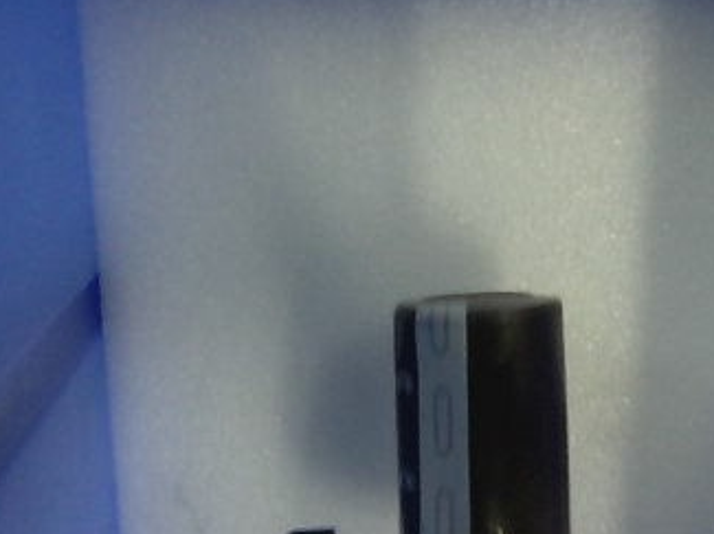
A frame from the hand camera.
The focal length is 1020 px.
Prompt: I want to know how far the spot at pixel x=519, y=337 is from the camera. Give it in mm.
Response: Close to 176mm.

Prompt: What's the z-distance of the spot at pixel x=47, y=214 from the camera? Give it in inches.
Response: It's about 7.2in away.

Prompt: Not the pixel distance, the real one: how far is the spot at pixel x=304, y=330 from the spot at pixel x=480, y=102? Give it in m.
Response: My estimate is 0.061m.

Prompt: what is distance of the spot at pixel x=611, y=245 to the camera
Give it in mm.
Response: Around 213mm.

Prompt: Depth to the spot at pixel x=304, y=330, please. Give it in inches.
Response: About 8.6in from the camera.

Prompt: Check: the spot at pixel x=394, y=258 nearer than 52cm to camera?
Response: yes

